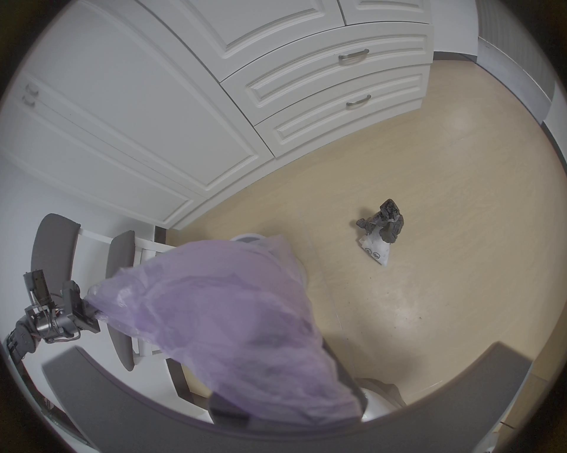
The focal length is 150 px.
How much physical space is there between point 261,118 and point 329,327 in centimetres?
73.2

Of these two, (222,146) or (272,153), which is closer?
(222,146)

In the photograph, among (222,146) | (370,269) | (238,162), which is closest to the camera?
(370,269)

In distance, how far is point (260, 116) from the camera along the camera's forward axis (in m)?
0.437

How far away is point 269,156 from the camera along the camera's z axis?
2.002 feet

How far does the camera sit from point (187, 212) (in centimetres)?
76.7

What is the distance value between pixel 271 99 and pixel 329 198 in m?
0.398

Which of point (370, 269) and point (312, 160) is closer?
point (370, 269)

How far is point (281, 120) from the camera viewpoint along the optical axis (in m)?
0.469

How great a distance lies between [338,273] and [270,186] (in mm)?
471

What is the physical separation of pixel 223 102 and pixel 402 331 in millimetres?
888

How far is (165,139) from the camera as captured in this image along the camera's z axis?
15.14 inches

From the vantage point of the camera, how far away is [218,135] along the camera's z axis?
45.3 cm

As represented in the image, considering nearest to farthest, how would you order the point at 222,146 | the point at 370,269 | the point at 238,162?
the point at 370,269
the point at 222,146
the point at 238,162

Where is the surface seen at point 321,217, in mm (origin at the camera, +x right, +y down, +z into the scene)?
(142, -36, 559)

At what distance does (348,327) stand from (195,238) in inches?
34.48

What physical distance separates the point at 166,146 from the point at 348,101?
0.665m

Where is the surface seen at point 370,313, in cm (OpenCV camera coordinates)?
(27.6, 27.1, 40.2)

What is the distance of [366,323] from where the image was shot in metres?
0.397

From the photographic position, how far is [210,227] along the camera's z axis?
791 mm

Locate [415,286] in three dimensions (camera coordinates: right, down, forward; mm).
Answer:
(414, 184, 366)

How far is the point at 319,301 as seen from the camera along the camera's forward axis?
0.478 metres

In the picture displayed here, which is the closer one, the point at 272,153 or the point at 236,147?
the point at 236,147
